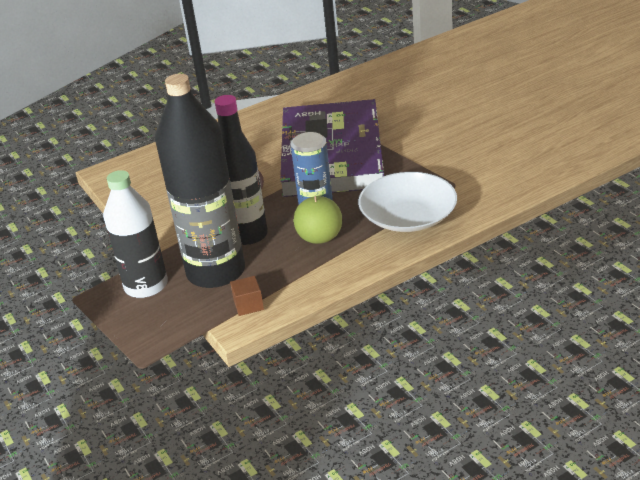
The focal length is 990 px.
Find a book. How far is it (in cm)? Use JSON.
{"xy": [343, 139], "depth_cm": 164.9}
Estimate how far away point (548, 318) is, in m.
2.68
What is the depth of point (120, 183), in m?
1.32
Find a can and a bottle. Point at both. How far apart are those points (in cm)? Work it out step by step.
Can: at (311, 166), depth ≈ 145.2 cm
Bottle: at (133, 238), depth ≈ 135.0 cm
Offset across the image ≈ 26.5 cm
Depth offset = 145.2 - 135.0 = 10.2 cm
Total distance = sqrt(offset across the image^2 + depth offset^2) = sqrt(26.5^2 + 10.2^2) = 28.4 cm
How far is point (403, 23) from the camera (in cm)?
425.8
